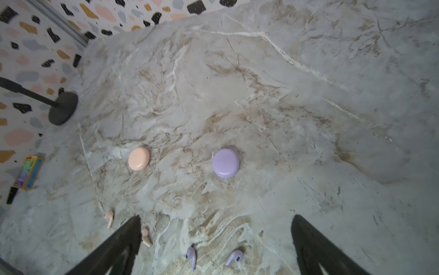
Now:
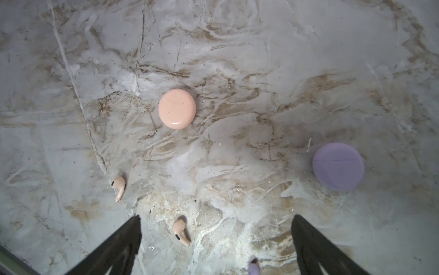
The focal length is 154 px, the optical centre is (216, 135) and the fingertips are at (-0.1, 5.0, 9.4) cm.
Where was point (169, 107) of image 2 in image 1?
[133, 158]
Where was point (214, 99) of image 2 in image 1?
[159, 147]
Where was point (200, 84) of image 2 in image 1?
[151, 141]
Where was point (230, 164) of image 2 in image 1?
[171, 182]
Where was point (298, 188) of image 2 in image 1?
[211, 185]
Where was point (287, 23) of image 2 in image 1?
[191, 95]
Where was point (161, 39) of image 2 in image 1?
[131, 124]
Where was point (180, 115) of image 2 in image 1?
[139, 161]
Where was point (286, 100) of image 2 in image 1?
[196, 135]
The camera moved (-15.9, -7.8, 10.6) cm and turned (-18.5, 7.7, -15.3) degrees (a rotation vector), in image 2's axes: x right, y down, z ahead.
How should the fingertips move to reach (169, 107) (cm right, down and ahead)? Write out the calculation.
Same point in image 1: (133, 158)
Lens distortion: small
With the camera's turn undone = (133, 158) rotated by (18.5, -7.7, 15.3) degrees = (105, 79)
Shift in x = 105 - 169 = -64 px
Pixels from centre = 105 - 216 = -111 px
Depth = (focal length * move right - pixels from centre * move ahead) / shift = (154 * (-15.9) - (-111) * 10.6) / (-64) = (-2448.6 - (-1176.6)) / (-64) = -1272 / (-64) = 19.9 cm
Right of the camera ≈ -6.0 cm
Down from the camera ≈ -3.4 cm
From the fingertips = (right, down, depth) - fingertips = (-6.0, -3.4, 19.9) - (-0.1, 5.0, 9.4) = (-5.9, -8.4, 10.5) cm
Between the fingers? no
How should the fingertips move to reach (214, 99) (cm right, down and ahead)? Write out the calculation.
Same point in image 1: (159, 147)
Lens distortion: small
With the camera's turn undone = (159, 147) rotated by (18.5, -7.7, 15.3) degrees = (137, 76)
Shift in x = 137 - 214 = -77 px
Pixels from centre = 137 - 216 = -79 px
Depth = (focal length * move right - pixels from centre * move ahead) / shift = (154 * (-15.9) - (-79) * 10.6) / (-77) = (-2448.6 - (-837.4)) / (-77) = -1611.2 / (-77) = 20.9 cm
Right of the camera ≈ -0.3 cm
Down from the camera ≈ -4.6 cm
From the fingertips = (right, down, depth) - fingertips = (-0.3, -4.6, 20.9) - (-0.1, 5.0, 9.4) = (-0.2, -9.6, 11.5) cm
Between the fingers? no
